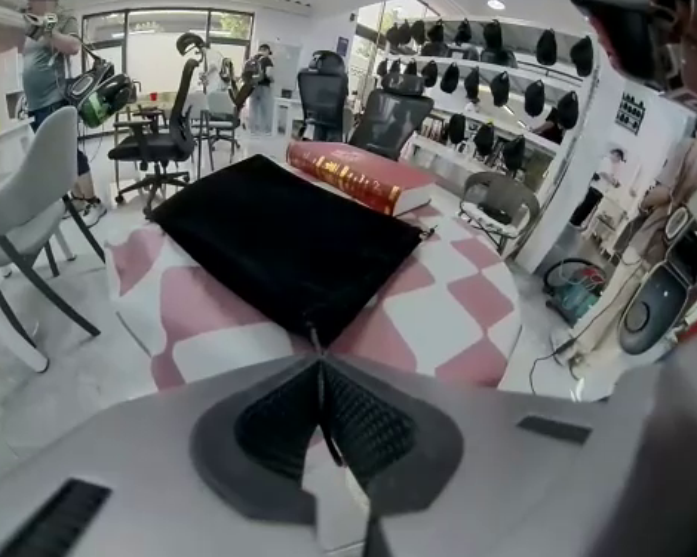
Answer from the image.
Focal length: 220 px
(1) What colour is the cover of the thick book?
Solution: The book's cover is red.
(2) Taking pixel (368, 153) as the reference, how far behind it is pixel (451, 92) in depth, in cm? Round it. Tell me briefly.
Solution: 98 cm more distance.
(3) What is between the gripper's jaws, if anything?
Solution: A thin dark cord at the corner of the cloth pouch runs between the jaws.
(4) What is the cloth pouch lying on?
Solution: The pouch is lying on a table with a patterned covering, next to a thick book.
(5) What is the direct line distance between the thin dark drawstring at (313, 339) and pixel (518, 261), in cm? Round it. Tell me briefly.
Solution: roughly 238 cm
(6) Using depth, how far is pixel (368, 153) from pixel (301, 165), in cm? Round it. Tell me briefly.
Solution: About 17 cm, straight-line.
(7) How much more distant from the viewpoint is pixel (301, 165) than the thin dark drawstring at (313, 339), in cm? Round it. Tell me briefly.
Solution: Roughly 24 cm.
